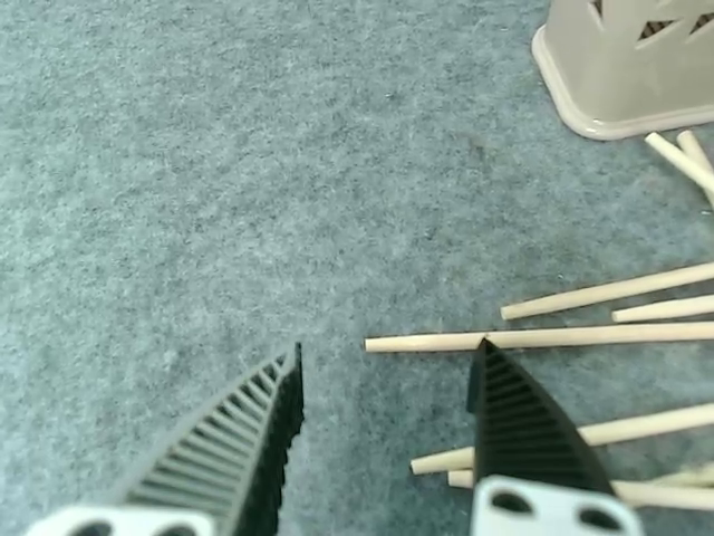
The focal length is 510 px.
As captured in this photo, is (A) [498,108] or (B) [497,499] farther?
(A) [498,108]

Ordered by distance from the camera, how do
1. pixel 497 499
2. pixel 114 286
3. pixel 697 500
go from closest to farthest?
1. pixel 497 499
2. pixel 697 500
3. pixel 114 286

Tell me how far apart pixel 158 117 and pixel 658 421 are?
192 millimetres

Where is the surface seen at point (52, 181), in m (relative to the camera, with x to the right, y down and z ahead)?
(-0.104, -0.028, 0.183)

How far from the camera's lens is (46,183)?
0.601ft

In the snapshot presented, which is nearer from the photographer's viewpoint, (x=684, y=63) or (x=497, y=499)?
(x=497, y=499)

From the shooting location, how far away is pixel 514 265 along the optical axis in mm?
163

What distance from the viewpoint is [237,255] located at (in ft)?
0.557

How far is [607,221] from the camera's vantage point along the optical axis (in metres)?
0.167

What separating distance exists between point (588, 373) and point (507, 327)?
0.026 metres

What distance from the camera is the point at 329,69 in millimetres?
197

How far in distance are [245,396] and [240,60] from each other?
0.474 ft

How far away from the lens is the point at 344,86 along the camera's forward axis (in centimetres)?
19.3

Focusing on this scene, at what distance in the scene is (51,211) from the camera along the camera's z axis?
0.587ft

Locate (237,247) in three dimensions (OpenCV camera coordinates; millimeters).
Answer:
(-36, -4, 171)

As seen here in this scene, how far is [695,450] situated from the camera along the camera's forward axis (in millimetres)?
142

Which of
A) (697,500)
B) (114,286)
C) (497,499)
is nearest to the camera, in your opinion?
(497,499)

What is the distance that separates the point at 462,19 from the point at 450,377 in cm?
14.1

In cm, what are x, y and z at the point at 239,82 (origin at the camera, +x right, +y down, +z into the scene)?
(-4.0, -6.8, 19.6)

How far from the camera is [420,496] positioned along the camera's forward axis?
0.466 ft

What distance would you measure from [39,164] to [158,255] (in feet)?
0.200

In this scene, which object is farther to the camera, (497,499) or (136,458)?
(136,458)

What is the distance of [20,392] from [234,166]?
0.099 metres
